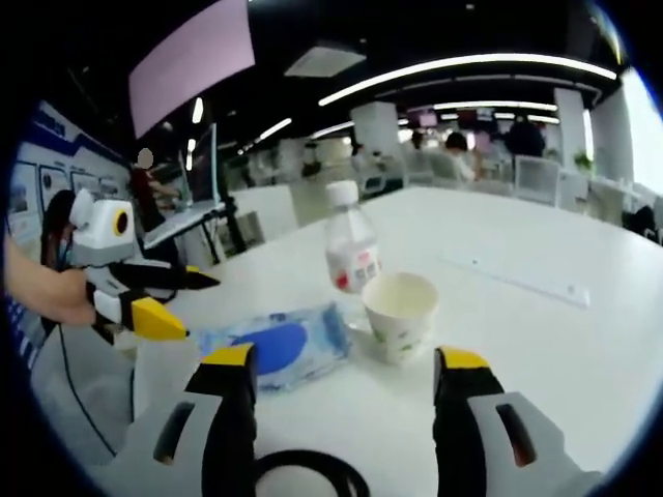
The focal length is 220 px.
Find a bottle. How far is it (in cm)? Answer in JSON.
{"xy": [353, 258], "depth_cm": 21.8}
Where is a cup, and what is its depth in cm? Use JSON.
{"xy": [401, 300], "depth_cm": 20.0}
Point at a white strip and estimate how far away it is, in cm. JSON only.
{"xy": [365, 83], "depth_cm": 341.9}
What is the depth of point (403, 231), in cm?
52.7
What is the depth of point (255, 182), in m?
4.818
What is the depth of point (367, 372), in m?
0.206
